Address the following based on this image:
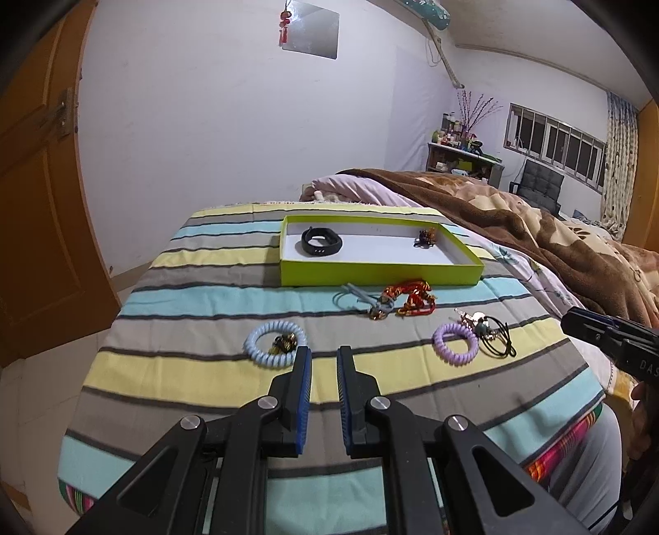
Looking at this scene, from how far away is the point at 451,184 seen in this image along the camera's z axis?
0.997 m

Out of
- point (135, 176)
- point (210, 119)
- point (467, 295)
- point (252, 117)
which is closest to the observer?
point (467, 295)

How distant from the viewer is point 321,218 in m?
0.402

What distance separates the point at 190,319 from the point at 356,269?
0.190 metres

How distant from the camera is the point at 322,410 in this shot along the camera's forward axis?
0.172 m

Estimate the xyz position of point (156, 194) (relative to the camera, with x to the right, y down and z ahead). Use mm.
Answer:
(-836, -460, 979)

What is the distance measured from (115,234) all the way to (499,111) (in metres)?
3.334

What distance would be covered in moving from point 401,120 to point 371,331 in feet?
7.099

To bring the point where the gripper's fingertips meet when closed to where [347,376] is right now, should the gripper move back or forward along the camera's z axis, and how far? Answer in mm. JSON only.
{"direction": "back", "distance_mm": 36}

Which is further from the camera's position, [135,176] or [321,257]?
[135,176]

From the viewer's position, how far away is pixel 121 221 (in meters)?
0.915

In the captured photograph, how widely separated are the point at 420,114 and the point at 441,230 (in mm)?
2163

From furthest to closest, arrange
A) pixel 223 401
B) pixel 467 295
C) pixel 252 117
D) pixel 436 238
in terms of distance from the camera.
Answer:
1. pixel 252 117
2. pixel 436 238
3. pixel 467 295
4. pixel 223 401

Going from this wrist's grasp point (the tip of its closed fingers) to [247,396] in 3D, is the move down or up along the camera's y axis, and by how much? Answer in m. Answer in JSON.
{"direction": "down", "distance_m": 0.049}

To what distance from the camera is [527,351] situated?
8.75 inches

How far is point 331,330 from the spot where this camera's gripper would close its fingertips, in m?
0.112

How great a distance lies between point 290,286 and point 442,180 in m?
1.032

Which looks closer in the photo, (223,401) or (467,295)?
(223,401)

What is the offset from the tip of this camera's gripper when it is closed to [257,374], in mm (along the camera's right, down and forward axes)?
(-56, 36, 63)

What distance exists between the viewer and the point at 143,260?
1085 mm

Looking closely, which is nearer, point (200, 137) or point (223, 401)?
point (223, 401)

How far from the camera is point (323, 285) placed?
0.974 feet

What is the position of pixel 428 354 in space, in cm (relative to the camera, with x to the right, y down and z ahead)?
(9.7, 6.3, 22.2)

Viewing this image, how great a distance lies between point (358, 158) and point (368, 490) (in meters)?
1.897

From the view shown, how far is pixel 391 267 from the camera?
28.9 centimetres

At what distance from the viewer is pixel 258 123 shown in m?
1.115

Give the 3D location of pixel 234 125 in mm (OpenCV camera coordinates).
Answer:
(-474, -834, 1045)
